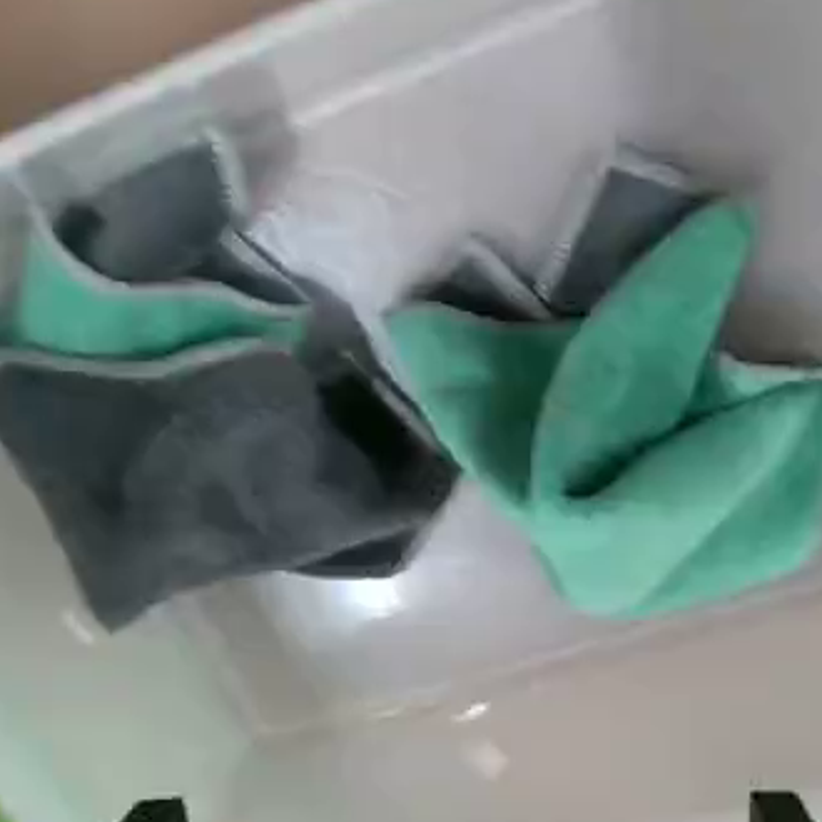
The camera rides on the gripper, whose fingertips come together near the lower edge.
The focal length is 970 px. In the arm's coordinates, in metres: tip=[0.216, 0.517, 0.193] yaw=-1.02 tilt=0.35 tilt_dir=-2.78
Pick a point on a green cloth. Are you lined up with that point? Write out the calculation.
Green cloth: at (666, 472)
Going straight down, the gripper lands at: (530, 488)
Error right in the image ≈ 0.036 m
Error up in the image ≈ 0.000 m
Image right, in the arm's axes = (cos(yaw), sin(yaw)) = (cos(-1.02), sin(-1.02)) = (0.523, -0.852)
Image up, in the arm's axes = (-sin(yaw), cos(yaw)) = (0.852, 0.523)
Move = error right × image right + error up × image up = 0.036 × (0.523, -0.852) + 0.000 × (0.852, 0.523) = (0.019, -0.031) m
Goal = tip + move = (0.216, 0.517) + (0.019, -0.031) = (0.235, 0.486) m
Length of the move = √(0.019² + (-0.031)²) = 0.036 m
Lined up (within 0.02 m)? 0.036 ≥ 0.02, so no
